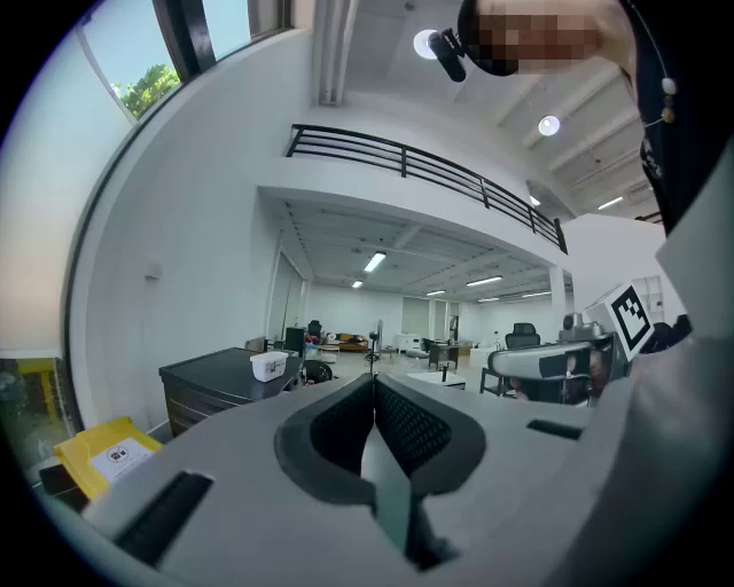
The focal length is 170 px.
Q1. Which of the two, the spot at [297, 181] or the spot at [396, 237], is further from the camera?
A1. I'd go with the spot at [396, 237].

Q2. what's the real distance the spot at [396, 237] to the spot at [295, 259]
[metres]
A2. The distance is about 2.44 meters.

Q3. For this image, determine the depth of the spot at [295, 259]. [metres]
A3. That's 3.90 meters.

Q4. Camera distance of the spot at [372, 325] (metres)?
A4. 5.85 meters or so.

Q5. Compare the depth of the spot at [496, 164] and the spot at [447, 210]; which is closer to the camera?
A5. Looks like the spot at [447, 210].

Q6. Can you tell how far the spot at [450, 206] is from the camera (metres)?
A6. I'd say 1.90 meters.

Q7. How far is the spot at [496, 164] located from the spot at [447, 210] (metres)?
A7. Estimated: 2.28 meters.

